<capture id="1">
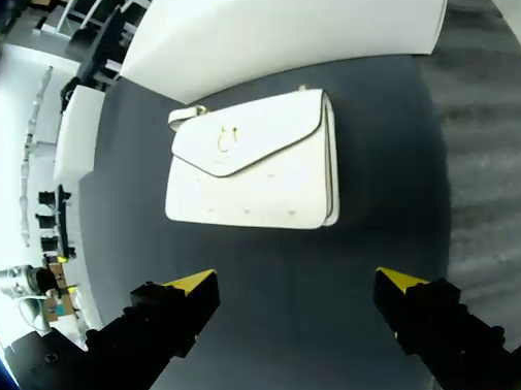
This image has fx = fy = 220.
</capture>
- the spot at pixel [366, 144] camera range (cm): 20
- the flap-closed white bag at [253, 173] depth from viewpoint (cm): 20
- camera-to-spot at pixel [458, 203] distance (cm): 15
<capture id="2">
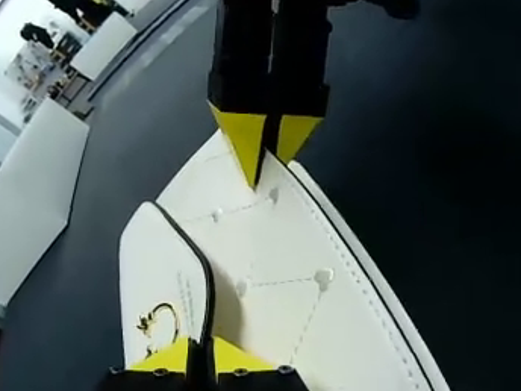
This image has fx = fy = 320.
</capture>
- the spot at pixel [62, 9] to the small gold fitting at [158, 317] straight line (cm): 469
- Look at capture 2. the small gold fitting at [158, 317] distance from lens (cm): 15
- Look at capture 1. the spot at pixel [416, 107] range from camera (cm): 17
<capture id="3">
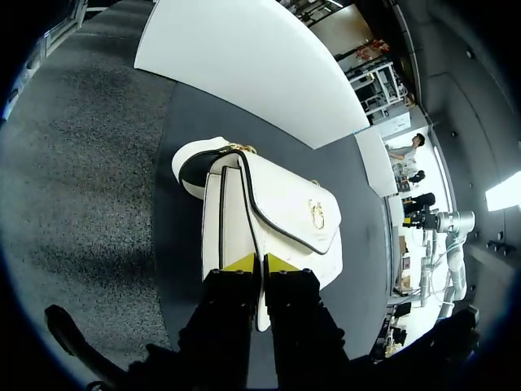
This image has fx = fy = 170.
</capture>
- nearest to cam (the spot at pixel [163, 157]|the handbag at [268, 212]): handbag at [268, 212]
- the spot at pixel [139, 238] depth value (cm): 12
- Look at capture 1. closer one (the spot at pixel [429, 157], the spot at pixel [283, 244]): spot at pixel [429, 157]
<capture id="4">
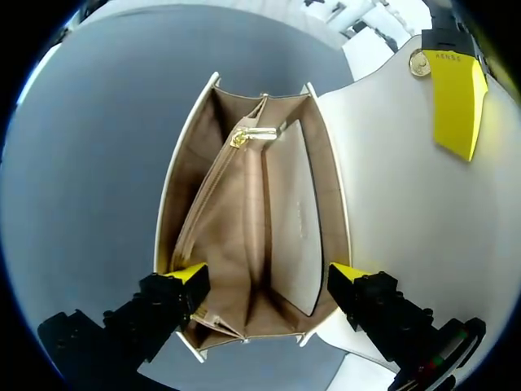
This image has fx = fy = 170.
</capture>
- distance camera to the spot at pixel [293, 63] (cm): 26
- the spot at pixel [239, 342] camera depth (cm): 18
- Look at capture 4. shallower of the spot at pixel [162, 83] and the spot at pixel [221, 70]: spot at pixel [162, 83]
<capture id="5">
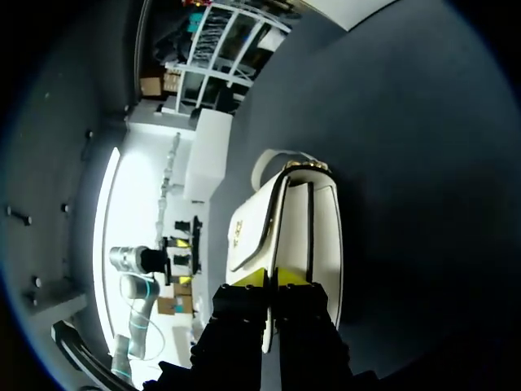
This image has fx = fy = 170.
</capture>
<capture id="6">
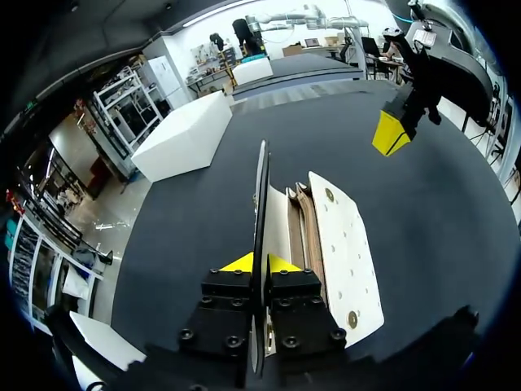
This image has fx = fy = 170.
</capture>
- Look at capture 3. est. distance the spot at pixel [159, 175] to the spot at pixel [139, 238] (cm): 7
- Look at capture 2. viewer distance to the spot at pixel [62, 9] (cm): 317
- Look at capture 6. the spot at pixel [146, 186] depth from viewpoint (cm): 240
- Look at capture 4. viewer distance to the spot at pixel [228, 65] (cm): 20
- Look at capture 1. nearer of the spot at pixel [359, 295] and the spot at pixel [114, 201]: spot at pixel [359, 295]
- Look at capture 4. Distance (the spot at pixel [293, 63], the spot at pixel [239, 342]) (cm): 48
